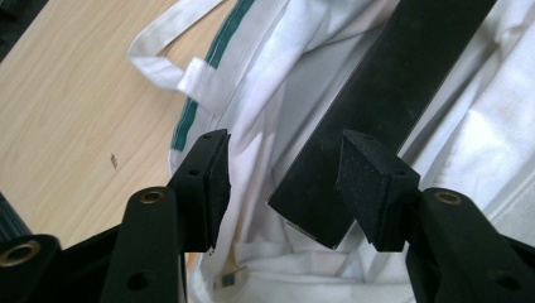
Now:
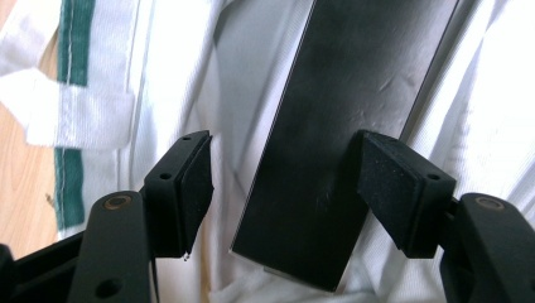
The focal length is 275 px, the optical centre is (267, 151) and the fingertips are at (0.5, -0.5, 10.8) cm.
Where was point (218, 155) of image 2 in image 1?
[270, 146]
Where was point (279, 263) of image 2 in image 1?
[298, 221]
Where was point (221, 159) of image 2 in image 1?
[270, 150]
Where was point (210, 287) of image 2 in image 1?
[238, 239]
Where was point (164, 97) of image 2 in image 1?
[251, 94]
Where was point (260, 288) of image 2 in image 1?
[272, 256]
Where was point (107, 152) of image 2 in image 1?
[209, 113]
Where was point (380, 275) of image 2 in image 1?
[370, 263]
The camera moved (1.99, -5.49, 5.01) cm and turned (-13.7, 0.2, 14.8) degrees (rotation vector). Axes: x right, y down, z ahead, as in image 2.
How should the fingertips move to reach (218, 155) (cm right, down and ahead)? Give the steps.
In image 1: (270, 146)
Lens distortion: small
Corrected for the turn = (270, 146) rotated by (13.7, -0.2, -14.8) degrees = (259, 79)
Parallax in y = 79 - 155 = -76 px
Pixels from centre = 79 - 151 = -72 px
Depth = (focal length * move down - pixels from centre * move ahead) / parallax = (275 * (-5.49) - (-72) * 5.01) / (-76) = (-1509.75 - (-360.72)) / (-76) = -1149.03 / (-76) = 15.1 cm
Right of the camera = (x - centre x) * depth / focal length = (218 - 267) * 15.1 / 275 = -2.7 cm
Down from the camera = (y - centre y) * depth / focal length = (155 - 151) * 15.1 / 275 = 0.2 cm
Offset = (right, down, depth) - fingertips = (-2.7, 0.2, 15.1) - (0.5, -0.5, 10.8) = (-3.2, 0.7, 4.3) cm
Between the fingers? no
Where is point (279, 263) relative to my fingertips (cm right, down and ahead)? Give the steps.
In image 1: (298, 221)
Lens distortion: small
Corrected for the turn = (298, 221) rotated by (13.7, -0.2, -14.8) degrees = (304, 145)
Parallax in y = 145 - 263 = -118 px
Pixels from centre = 145 - 151 = -6 px
Depth = (focal length * move down - pixels from centre * move ahead) / parallax = (275 * (-5.49) - (-6) * 5.01) / (-118) = (-1509.75 - (-30.06)) / (-118) = -1479.69 / (-118) = 12.5 cm
Right of the camera = (x - centre x) * depth / focal length = (279 - 267) * 12.5 / 275 = 0.5 cm
Down from the camera = (y - centre y) * depth / focal length = (263 - 151) * 12.5 / 275 = 5.1 cm
Offset = (right, down, depth) - fingertips = (0.5, 5.1, 12.5) - (0.5, -0.5, 10.8) = (0.0, 5.6, 1.7) cm
Between the fingers? no
